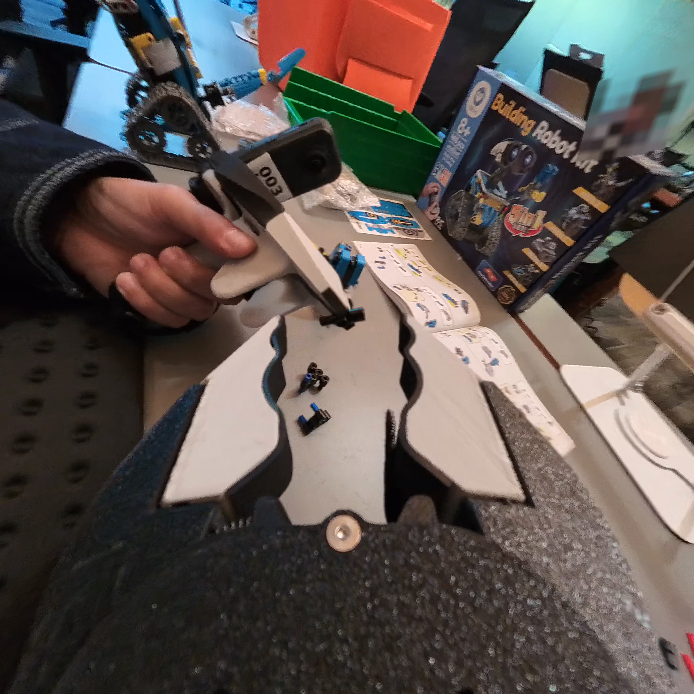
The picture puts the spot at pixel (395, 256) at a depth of 45 centimetres.
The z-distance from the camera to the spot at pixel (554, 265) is 41 centimetres.
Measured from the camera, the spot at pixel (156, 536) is 5 centimetres away.
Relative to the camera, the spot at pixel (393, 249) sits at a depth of 46 centimetres.
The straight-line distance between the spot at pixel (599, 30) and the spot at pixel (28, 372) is 519 centimetres.
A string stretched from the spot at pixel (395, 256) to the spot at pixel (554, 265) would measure 22 centimetres.
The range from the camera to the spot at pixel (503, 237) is 46 centimetres.
